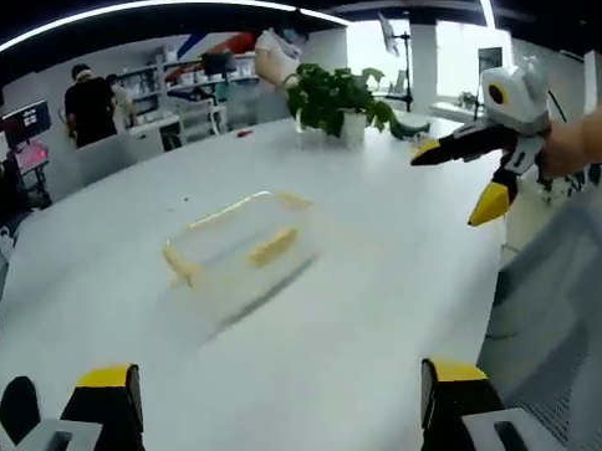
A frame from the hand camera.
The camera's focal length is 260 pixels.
depth gap the spot at (407,80) vs the spot at (71,348): 171.6 cm
nearer the camera, the spot at (280,264) or the spot at (117,65): The spot at (280,264)
est. distance the spot at (144,63) to the spot at (117,65): 52.3 cm
